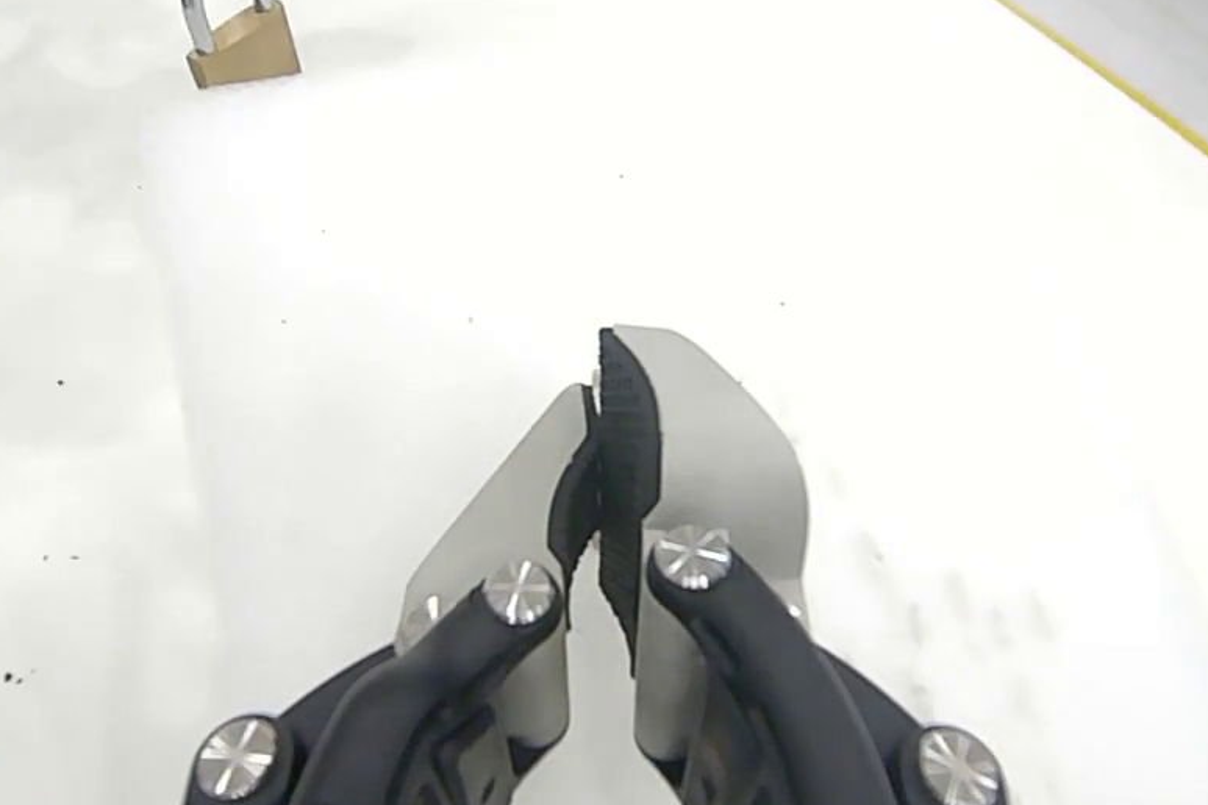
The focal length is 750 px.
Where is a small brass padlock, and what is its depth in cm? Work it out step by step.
Pixel: (253, 47)
Opposite edges: (184, 16), (277, 0)
Apparent span = sqrt((277 - 184)**2 + (16 - 0)**2) = 94 px
Physical span ~ 3.8 cm
Distance = focal length * physical span / apparent span = 750 * 3.8 / 94 = 30.3 cm
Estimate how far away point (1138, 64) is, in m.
1.754
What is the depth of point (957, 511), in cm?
21.4
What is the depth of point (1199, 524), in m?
0.218
